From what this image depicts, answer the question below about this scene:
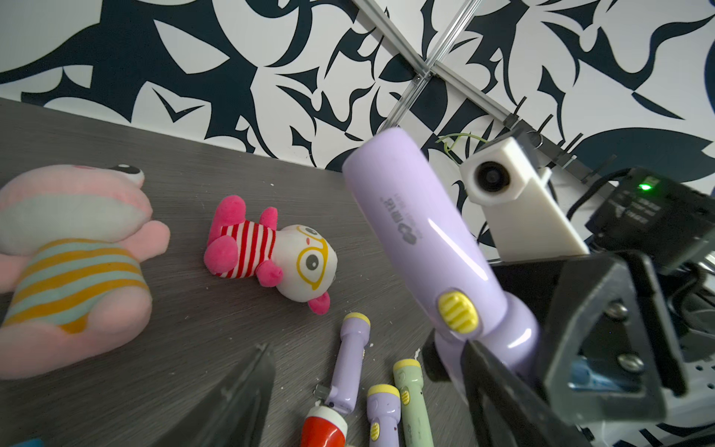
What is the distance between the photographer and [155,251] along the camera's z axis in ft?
0.830

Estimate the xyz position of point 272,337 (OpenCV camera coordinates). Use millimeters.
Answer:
(-122, 153, 333)

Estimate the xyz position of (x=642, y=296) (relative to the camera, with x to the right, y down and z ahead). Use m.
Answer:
(0.135, 0.038, 0.122)

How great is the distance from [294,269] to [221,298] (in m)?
0.097

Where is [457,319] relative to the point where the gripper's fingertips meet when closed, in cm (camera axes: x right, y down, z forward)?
(3.6, -1.2, 0.2)

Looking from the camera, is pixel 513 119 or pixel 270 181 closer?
pixel 270 181

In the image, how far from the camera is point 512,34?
71.4 cm

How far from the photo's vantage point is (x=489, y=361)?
8.1 centimetres

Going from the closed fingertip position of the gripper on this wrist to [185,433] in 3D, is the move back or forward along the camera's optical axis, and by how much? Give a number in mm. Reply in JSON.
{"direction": "back", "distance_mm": 41}

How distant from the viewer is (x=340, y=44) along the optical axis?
609mm

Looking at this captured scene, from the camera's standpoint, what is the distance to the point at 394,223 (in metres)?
0.099

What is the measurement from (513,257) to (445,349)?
0.335 feet

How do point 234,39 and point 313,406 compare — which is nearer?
point 313,406

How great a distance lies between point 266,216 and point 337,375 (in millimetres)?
236

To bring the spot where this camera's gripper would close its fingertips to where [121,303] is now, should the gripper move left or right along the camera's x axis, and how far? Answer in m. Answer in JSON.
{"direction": "left", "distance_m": 0.194}

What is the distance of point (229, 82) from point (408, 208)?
572 millimetres

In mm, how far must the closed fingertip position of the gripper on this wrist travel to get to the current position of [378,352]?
372

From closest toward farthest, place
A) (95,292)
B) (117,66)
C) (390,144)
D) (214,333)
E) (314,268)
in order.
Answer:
(390,144), (95,292), (214,333), (314,268), (117,66)

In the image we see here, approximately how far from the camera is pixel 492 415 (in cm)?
7.8

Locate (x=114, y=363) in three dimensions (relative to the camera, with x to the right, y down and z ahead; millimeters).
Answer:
(-229, 127, 228)

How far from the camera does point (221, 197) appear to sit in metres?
0.457

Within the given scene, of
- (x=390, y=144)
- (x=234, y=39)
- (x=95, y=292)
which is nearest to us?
(x=390, y=144)

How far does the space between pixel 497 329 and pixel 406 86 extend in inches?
34.98

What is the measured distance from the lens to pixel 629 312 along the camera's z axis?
0.112 m

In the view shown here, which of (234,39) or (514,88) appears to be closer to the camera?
(234,39)

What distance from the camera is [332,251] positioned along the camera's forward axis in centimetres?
41.1

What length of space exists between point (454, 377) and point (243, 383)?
82 mm
